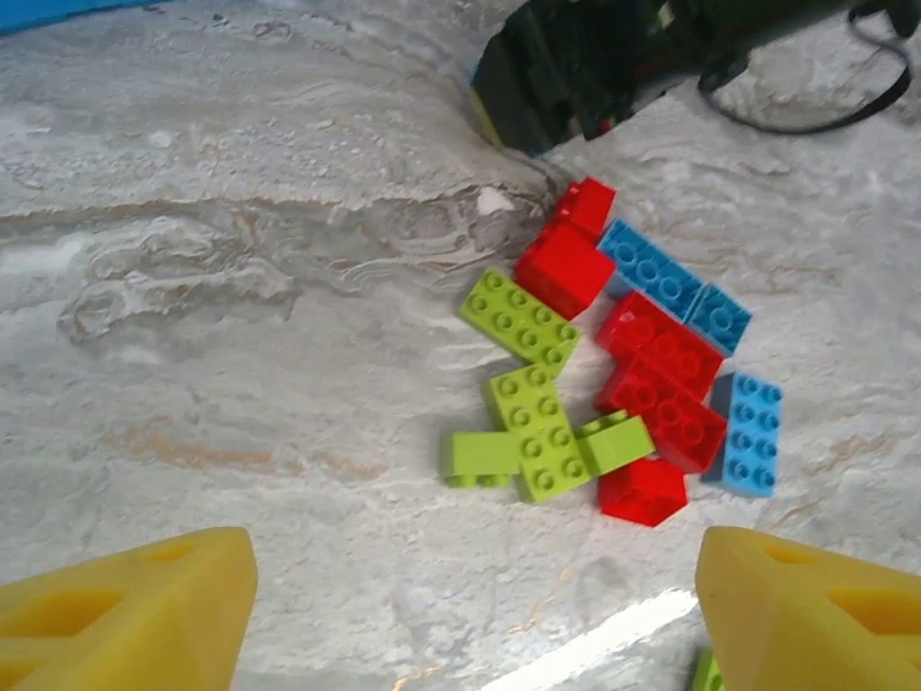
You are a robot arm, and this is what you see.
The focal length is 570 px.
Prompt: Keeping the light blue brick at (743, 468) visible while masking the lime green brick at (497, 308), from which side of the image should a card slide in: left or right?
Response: left

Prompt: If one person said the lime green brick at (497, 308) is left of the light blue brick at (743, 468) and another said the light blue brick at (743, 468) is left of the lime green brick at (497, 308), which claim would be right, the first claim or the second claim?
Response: the first claim

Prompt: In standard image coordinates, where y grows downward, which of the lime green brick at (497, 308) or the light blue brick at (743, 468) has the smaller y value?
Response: the lime green brick

